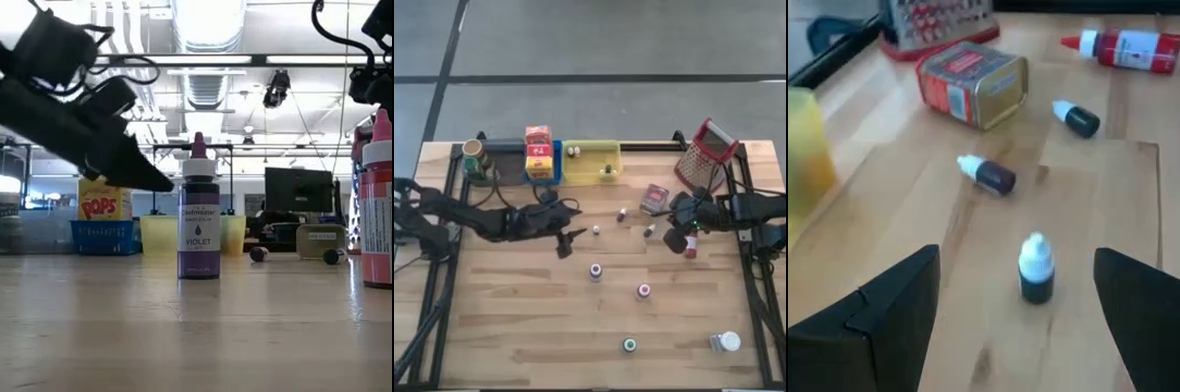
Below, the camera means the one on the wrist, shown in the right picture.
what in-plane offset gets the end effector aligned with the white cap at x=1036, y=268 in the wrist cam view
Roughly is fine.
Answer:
The lateral and vertical move bringing the gripper in line with the white cap at x=1036, y=268 is 1 cm right and 4 cm down.
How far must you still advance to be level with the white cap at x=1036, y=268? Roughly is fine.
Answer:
Along the gripper's pointing direction, the white cap at x=1036, y=268 lies ahead of the fingertips by 5 cm.
